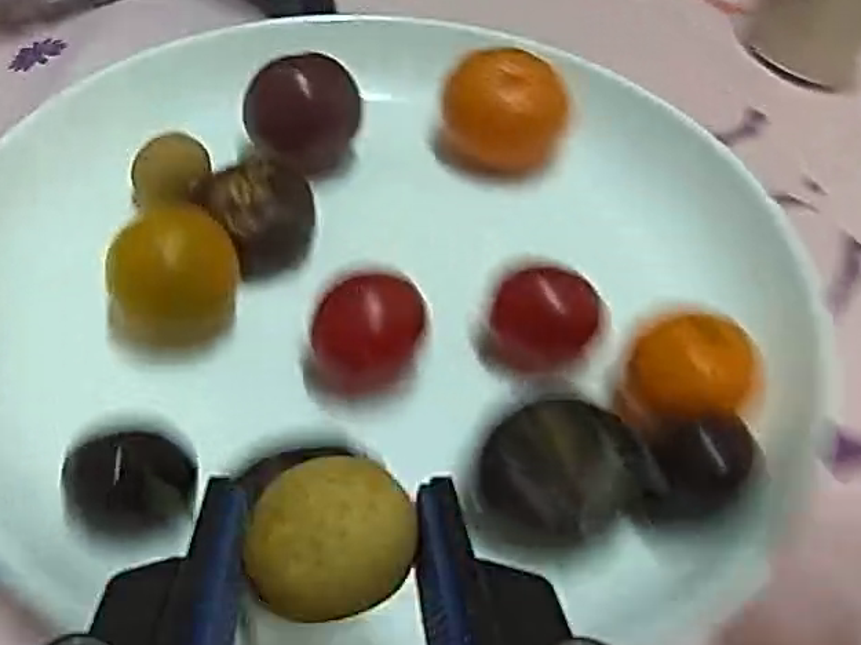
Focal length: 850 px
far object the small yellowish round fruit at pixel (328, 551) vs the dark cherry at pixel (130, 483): the dark cherry
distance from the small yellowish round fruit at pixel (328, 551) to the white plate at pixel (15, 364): 141 mm
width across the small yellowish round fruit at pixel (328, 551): 24 mm
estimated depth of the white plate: 221 mm
